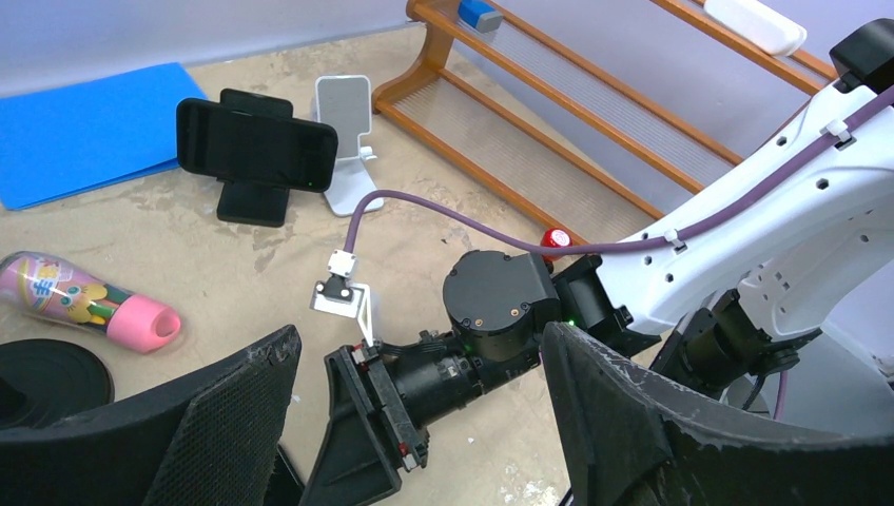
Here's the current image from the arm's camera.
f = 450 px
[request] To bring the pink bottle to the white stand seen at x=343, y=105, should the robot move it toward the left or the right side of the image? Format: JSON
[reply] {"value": "right"}
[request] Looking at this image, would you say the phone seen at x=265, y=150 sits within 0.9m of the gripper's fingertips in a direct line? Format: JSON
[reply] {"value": true}
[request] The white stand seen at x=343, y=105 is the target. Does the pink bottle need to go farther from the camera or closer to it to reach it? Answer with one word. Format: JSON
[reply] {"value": "farther"}
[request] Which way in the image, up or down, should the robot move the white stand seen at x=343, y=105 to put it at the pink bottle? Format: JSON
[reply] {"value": "down"}
